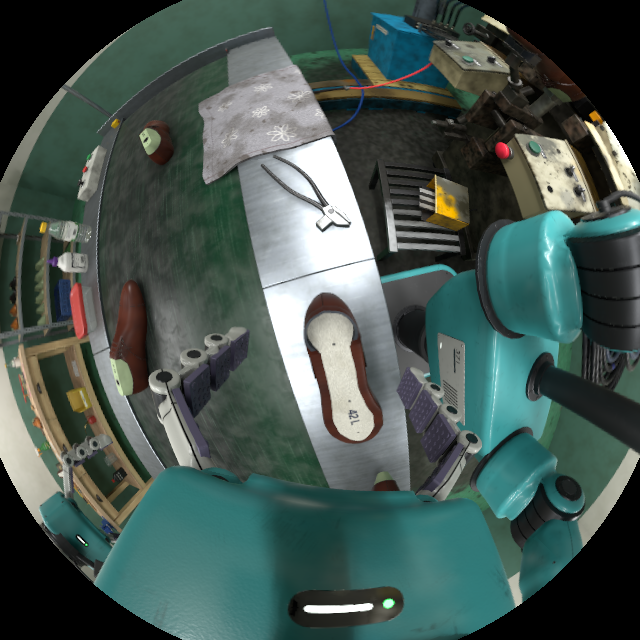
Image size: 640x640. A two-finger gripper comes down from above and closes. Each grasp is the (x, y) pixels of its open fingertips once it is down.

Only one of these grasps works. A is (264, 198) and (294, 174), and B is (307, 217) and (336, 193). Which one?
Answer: B

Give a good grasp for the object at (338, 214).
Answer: [[288, 200], [319, 179]]

